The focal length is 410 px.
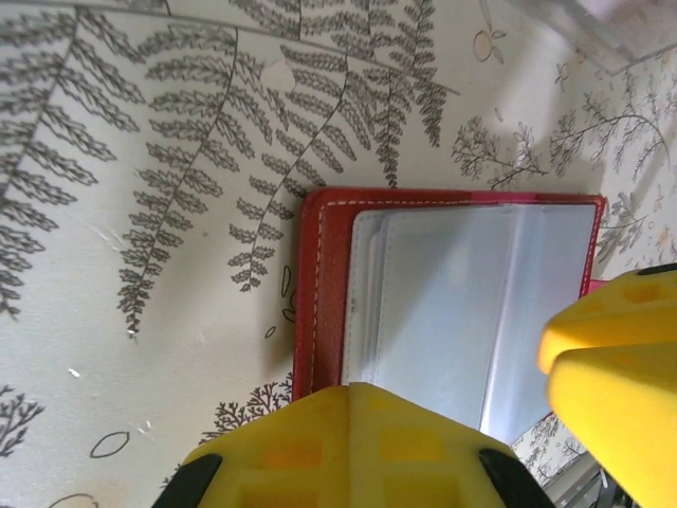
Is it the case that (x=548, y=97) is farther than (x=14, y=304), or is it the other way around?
(x=548, y=97)

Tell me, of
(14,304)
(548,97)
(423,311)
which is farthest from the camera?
(548,97)

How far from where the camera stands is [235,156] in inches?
3.06

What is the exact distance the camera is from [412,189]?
107 mm

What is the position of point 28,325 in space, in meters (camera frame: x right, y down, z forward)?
(-0.048, 0.011, 0.063)

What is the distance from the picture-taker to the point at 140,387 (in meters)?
0.076

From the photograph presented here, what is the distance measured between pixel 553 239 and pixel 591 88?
2.58 inches

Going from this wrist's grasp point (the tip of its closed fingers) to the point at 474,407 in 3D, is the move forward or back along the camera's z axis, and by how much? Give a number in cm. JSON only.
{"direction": "forward", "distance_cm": 5.1}

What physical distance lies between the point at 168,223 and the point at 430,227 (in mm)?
63

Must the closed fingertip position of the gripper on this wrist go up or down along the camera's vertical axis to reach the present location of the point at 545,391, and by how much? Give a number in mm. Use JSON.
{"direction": "down", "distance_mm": 27}

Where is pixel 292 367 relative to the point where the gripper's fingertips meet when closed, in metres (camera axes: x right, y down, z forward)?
(-0.014, -0.008, 0.004)

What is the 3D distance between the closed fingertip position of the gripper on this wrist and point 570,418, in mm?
51

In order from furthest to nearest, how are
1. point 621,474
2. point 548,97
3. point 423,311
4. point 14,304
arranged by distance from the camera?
1. point 548,97
2. point 423,311
3. point 621,474
4. point 14,304

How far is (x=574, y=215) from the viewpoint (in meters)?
0.159

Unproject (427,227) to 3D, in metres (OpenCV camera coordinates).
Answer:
(0.022, -0.007, 0.105)

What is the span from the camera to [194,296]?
7.8cm

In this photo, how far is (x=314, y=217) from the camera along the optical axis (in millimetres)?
86

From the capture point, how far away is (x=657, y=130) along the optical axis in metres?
0.224

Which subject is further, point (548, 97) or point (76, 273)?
point (548, 97)

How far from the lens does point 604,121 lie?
0.178 m

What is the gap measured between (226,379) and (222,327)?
0.039 feet

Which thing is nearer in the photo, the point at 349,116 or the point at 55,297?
the point at 55,297

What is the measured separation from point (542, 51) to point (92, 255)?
0.473 ft

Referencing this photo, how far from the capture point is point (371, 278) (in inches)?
3.81

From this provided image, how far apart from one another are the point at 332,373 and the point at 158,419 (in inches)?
1.48

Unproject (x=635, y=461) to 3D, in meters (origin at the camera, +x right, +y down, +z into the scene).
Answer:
(0.059, 0.042, 0.083)

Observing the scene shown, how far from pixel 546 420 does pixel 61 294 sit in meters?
0.225
